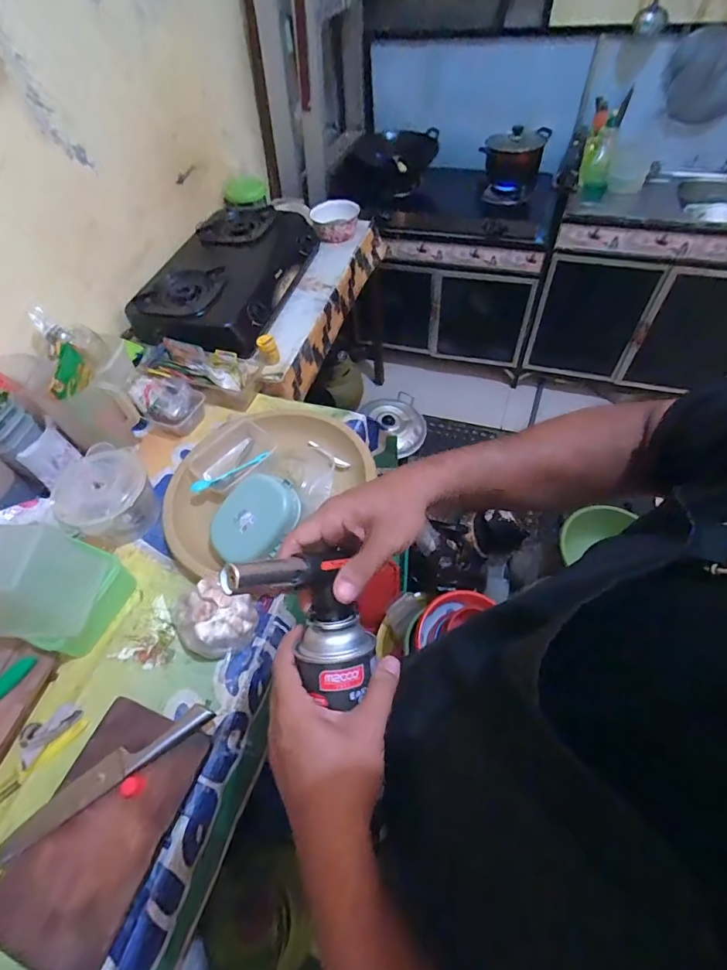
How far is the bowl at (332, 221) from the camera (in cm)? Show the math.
Endpoints: (309, 217), (359, 217)
True size ≈ 16.2 cm
Apparent size = 359 - 309 = 50 px
Focal length ≈ 440 px
Depth = focal length * true size / apparent size = 440 * 16.2 / 50 = 142.6 cm
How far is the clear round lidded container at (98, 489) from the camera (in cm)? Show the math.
Endpoints: (51, 501), (159, 502)
True size ≈ 21.4 cm
Apparent size = sqrt((159 - 51)^2 + (502 - 501)^2) = 108 px
Depth = focal length * true size / apparent size = 440 * 21.4 / 108 = 87.2 cm
